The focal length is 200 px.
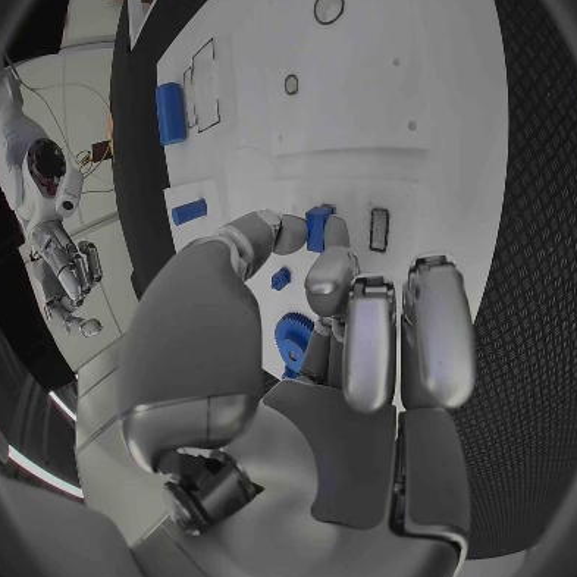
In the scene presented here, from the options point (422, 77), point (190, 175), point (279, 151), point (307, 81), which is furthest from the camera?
point (190, 175)

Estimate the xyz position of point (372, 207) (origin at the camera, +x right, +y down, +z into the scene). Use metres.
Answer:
(0.053, -0.040, 0.113)

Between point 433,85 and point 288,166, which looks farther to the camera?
point 288,166

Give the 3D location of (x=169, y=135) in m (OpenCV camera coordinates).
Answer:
(-0.141, -0.140, 0.180)

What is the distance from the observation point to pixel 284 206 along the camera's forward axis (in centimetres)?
15.1

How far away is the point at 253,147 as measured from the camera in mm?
152

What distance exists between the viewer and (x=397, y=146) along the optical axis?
0.090 metres

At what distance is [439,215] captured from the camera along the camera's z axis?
94mm

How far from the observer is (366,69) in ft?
0.265

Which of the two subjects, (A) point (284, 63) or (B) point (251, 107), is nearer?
(A) point (284, 63)

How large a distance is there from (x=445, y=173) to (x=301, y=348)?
0.158 meters

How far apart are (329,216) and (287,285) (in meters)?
0.083

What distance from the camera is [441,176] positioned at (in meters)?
0.086

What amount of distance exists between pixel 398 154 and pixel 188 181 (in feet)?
0.801

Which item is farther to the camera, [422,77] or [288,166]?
[288,166]

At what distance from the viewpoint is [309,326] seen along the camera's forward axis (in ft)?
0.604

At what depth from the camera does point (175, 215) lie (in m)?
0.178

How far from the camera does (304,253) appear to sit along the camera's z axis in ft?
0.537

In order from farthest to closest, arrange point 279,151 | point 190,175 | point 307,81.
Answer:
point 190,175 → point 279,151 → point 307,81

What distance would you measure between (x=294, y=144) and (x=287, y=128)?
12 mm

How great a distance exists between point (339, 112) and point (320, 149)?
0.023 metres

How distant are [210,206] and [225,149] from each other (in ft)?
0.171

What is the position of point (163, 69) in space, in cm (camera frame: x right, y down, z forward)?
(-18.3, -24.6, 18.0)
